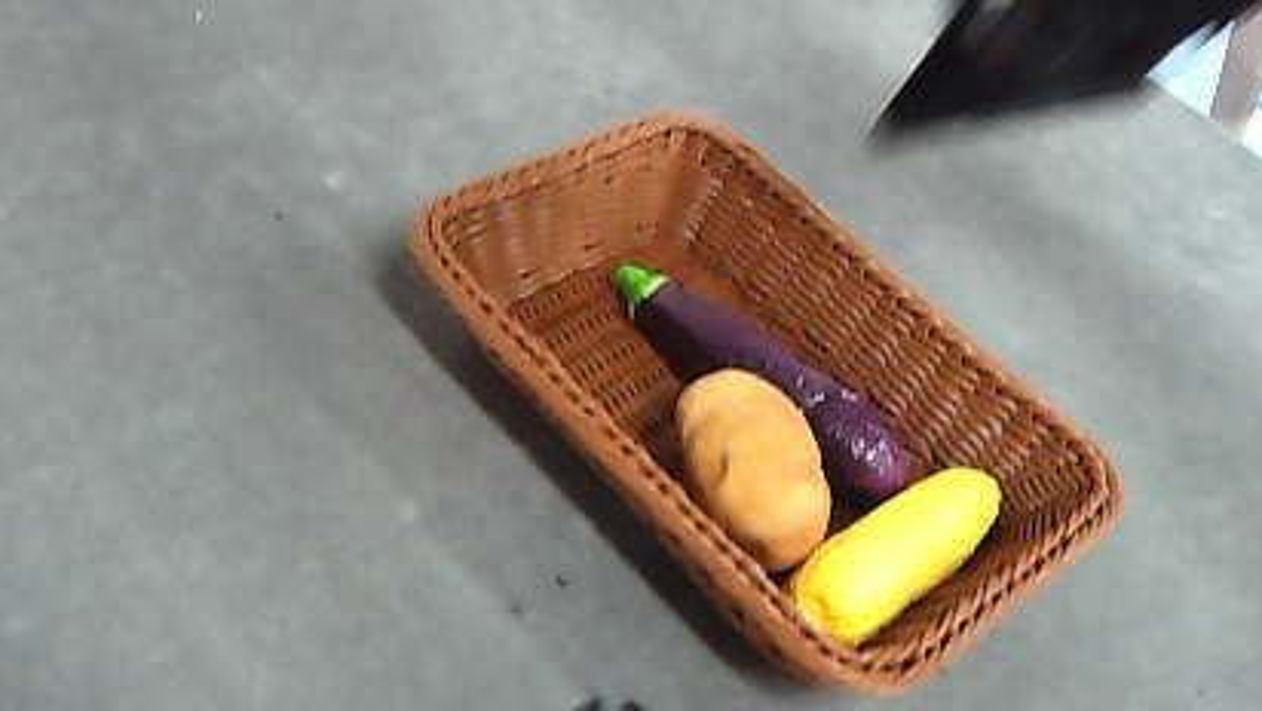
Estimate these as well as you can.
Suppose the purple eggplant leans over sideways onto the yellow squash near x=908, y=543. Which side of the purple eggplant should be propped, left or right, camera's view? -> Right
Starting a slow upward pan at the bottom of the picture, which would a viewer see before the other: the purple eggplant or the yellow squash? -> The yellow squash
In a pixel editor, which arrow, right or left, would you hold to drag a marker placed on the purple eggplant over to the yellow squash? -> Right
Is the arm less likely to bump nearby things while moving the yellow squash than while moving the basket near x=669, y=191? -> Yes
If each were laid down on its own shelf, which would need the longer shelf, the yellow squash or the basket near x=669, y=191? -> The basket
